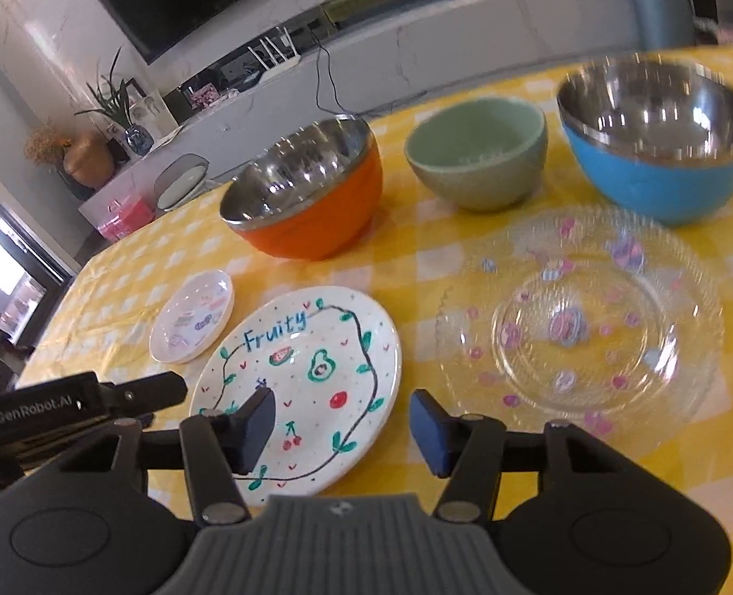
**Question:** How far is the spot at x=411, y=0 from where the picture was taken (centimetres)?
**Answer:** 135.7 cm.

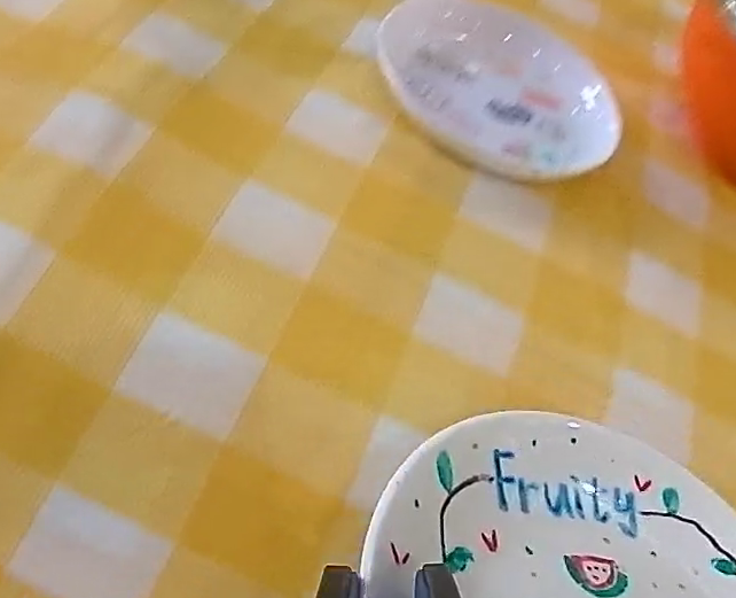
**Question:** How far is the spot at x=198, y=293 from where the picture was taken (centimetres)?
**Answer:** 22.4 cm.

